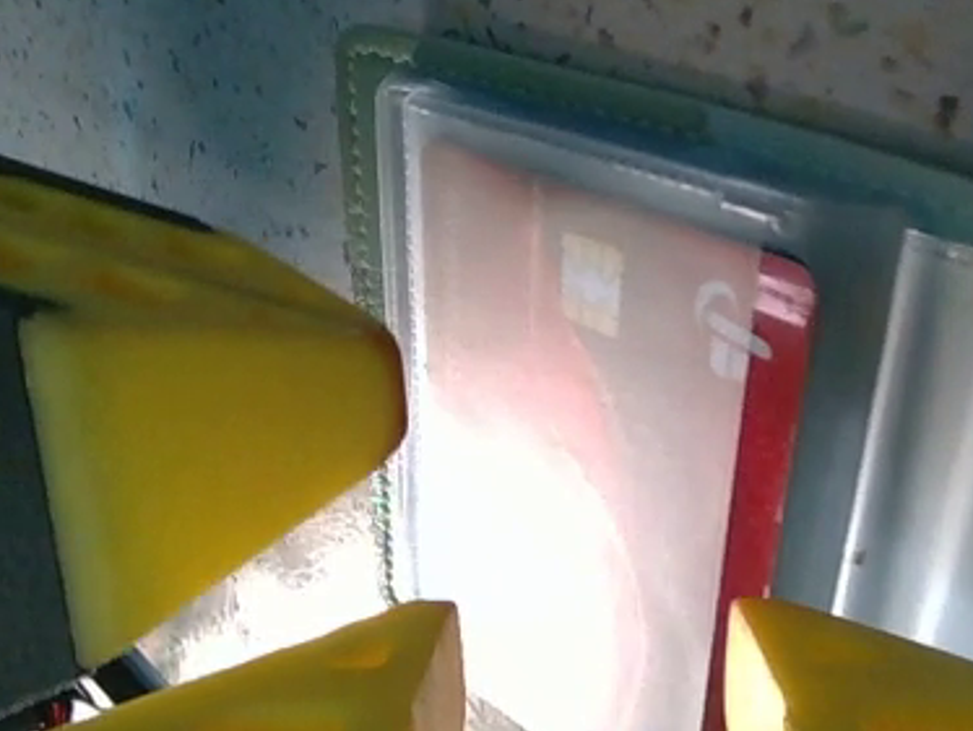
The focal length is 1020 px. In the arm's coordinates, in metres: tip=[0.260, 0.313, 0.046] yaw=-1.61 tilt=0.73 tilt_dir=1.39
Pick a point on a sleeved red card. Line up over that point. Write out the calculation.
Sleeved red card: at (607, 347)
Where the gripper would land: (746, 529)
Gap right in the image ≈ -0.019 m
Gap up in the image ≈ 0.016 m
Image right, in the arm's axes = (cos(yaw), sin(yaw)) = (cos(-1.61), sin(-1.61)) = (-0.039, -0.999)
Image up, in the arm's axes = (-sin(yaw), cos(yaw)) = (0.999, -0.039)
Move = gap right · image right + gap up · image up = -0.019 · (-0.039, -0.999) + 0.016 · (0.999, -0.039) = (0.017, 0.018) m
New position = tip + move = (0.260, 0.313) + (0.017, 0.018) = (0.277, 0.331) m
Length of the move = √(0.017² + 0.018²) = 0.025 m
Already lined up (within 0.02 m)? 0.025 ≥ 0.02, so no
